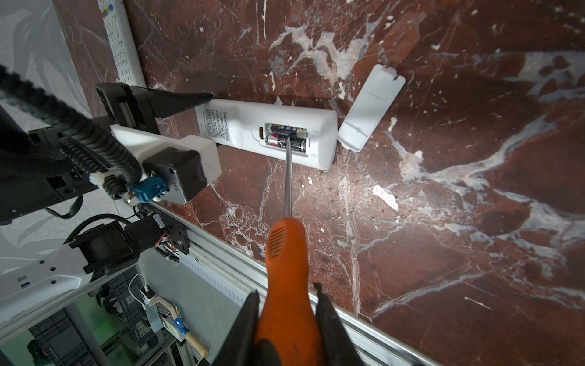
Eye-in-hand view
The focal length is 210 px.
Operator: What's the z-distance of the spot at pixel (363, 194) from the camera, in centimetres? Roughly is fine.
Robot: 19
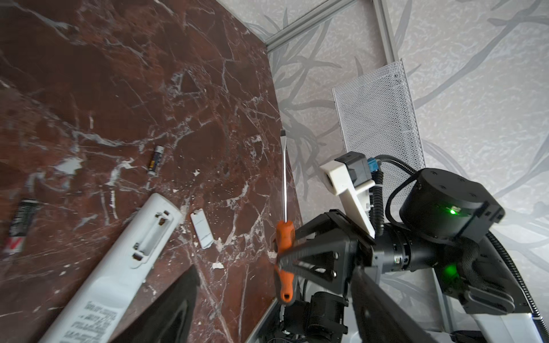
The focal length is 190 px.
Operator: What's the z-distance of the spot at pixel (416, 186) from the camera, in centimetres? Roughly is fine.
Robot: 22
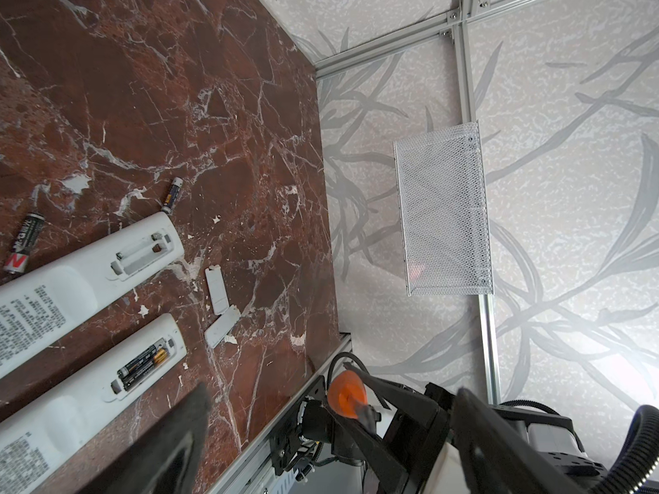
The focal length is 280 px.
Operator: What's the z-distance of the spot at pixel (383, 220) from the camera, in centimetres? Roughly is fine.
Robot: 78
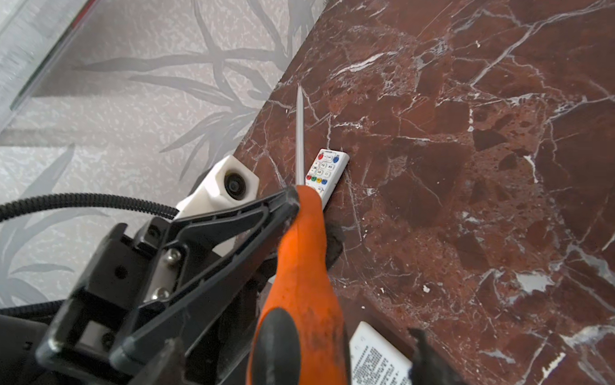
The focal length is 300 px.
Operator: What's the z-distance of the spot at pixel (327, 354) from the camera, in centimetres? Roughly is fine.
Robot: 8
